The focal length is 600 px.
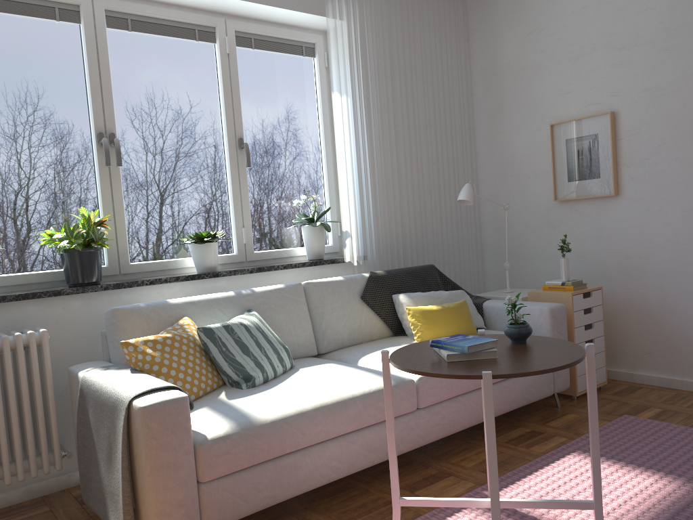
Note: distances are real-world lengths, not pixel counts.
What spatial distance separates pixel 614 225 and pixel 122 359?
3.03 m

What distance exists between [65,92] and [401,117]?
206 cm

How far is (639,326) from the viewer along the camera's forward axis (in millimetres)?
3784

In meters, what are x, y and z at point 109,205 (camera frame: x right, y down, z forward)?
(-1.25, -0.34, 3.16)

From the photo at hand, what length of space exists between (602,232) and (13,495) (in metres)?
3.61

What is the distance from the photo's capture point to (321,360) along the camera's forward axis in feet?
10.00

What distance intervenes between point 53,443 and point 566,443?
2.34 metres

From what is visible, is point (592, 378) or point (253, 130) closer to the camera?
point (592, 378)

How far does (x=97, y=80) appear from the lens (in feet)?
10.2

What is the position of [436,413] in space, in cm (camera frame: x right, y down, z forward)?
(41, 65, 274)

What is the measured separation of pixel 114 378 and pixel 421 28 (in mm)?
3147

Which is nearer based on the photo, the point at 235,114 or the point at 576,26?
the point at 235,114

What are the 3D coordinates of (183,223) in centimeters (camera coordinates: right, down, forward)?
(-94, -27, 346)

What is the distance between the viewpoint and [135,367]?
2402 mm

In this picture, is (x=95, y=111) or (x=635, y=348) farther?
(x=635, y=348)

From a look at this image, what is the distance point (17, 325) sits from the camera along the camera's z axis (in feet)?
8.87

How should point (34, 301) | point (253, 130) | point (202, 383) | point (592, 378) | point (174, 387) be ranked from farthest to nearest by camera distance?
point (253, 130), point (34, 301), point (202, 383), point (174, 387), point (592, 378)

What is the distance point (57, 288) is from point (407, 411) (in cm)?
177

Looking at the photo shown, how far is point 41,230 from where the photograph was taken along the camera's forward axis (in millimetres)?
2997

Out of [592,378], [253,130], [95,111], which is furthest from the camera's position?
[253,130]

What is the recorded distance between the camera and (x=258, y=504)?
7.12ft

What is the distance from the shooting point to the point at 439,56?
427cm

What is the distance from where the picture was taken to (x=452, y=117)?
14.4 ft
